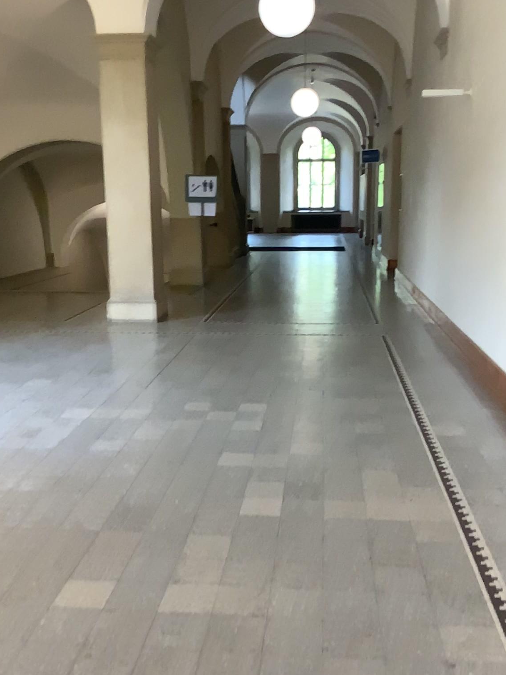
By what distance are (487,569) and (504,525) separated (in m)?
0.44

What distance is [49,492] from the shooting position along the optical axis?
3.72 m

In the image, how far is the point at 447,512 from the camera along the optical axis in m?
3.44

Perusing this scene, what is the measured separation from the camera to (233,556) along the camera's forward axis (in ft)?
10.0

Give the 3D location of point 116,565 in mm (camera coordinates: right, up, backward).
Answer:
(-566, -948, -2994)

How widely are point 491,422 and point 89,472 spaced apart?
258 cm

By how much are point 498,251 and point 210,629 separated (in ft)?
11.2

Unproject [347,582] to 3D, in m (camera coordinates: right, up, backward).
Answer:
(0.37, -0.97, -2.84)

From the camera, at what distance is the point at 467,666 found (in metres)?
2.32

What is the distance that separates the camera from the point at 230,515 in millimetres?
3449

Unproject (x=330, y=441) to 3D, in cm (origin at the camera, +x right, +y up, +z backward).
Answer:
(48, -65, -441)

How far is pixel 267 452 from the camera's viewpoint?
4252 millimetres

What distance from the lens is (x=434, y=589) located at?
9.11 ft

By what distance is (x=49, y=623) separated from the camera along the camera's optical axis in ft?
8.49

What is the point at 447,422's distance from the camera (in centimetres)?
473
